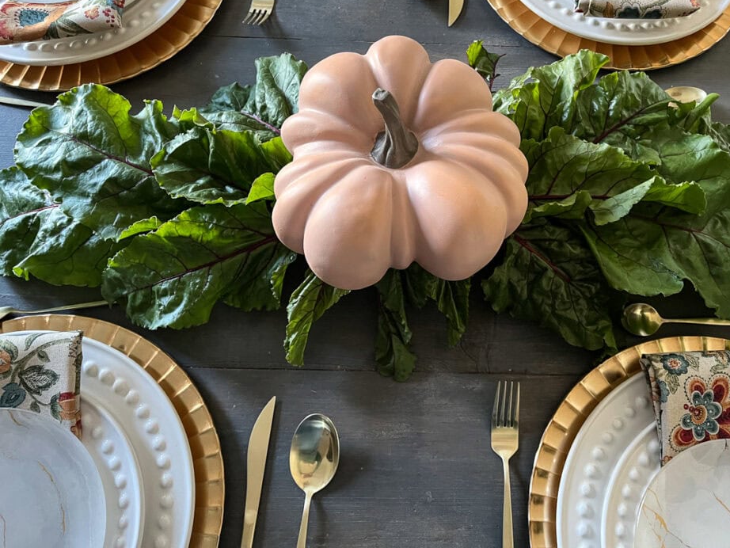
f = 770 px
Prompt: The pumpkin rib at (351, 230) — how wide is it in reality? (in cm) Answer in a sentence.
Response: I'd estimate 7.0 centimeters.

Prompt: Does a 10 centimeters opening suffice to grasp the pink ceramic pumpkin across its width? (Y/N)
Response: N.

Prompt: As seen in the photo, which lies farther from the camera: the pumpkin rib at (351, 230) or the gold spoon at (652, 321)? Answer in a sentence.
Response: It would be the gold spoon.

